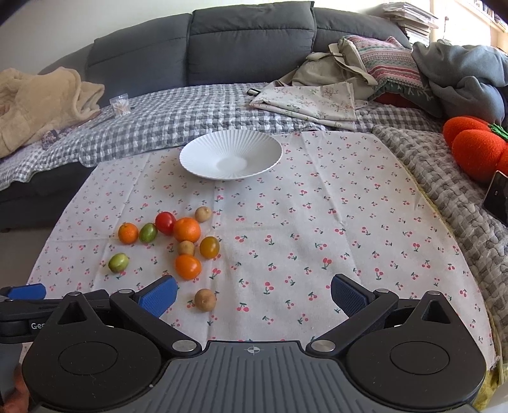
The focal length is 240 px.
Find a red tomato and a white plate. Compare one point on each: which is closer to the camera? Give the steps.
Red tomato: pixel (164, 221), depth ≈ 36.7 cm
White plate: pixel (231, 154), depth ≈ 53.7 cm
Comparison: 36.7 < 53.7
Closer: red tomato
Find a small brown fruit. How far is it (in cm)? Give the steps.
Pixel: (205, 300)
Edges: (194, 297), (216, 303)
Apparent size = √((216 − 194)² + (303 − 297)²) = 23 px
Real size ≈ 2.8 cm
Depth = focal length × real size ÷ apparent size = 240 × 2.8 ÷ 23 = 29.2 cm
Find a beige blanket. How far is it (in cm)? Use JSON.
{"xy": [73, 99], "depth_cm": 78.4}
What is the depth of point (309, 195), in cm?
43.1
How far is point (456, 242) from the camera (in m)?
0.291
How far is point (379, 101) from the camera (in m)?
0.685
